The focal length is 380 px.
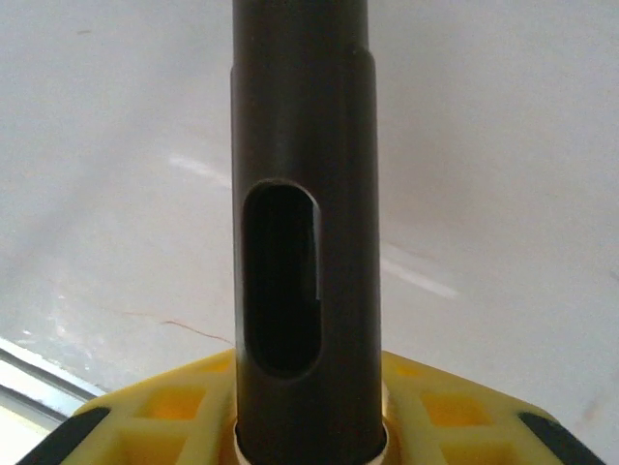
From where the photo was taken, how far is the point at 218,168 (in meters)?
0.133

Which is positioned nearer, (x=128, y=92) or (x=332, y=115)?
(x=332, y=115)

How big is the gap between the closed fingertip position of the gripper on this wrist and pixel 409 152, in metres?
0.069

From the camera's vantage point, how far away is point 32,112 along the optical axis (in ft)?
0.460

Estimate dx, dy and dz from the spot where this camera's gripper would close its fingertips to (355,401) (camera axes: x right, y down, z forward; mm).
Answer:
(6, -9, -38)

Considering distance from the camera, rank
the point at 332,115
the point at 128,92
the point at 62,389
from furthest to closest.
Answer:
1. the point at 62,389
2. the point at 128,92
3. the point at 332,115

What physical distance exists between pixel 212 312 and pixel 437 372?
0.104 metres

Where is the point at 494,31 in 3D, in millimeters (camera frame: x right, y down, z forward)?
(50, -53, 100)

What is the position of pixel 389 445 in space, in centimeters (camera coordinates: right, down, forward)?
(1.4, 3.7, 6.5)

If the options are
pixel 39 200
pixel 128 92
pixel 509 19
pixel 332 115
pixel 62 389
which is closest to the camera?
pixel 332 115

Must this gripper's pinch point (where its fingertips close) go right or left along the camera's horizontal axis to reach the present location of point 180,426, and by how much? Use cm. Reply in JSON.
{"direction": "left", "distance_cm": 2.3}

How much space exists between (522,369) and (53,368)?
0.223m

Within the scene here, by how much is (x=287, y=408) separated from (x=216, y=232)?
0.317 ft

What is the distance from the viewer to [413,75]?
10.8 cm

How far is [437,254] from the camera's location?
0.419 ft

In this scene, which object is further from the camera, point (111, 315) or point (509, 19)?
point (111, 315)

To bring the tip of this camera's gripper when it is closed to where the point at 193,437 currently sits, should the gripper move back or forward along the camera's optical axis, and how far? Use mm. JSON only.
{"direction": "back", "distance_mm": 34}

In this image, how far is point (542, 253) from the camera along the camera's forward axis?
12.0 centimetres

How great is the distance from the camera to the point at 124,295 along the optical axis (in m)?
0.166

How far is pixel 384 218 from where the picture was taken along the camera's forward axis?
127 millimetres

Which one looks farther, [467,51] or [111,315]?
[111,315]

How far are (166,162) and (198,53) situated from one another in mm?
39

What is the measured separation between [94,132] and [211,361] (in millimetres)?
102

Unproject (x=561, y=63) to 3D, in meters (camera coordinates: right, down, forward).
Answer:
(0.067, -0.045, 0.100)

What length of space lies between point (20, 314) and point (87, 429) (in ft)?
0.539

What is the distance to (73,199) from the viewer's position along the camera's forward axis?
0.152 metres

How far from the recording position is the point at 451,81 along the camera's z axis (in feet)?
0.351
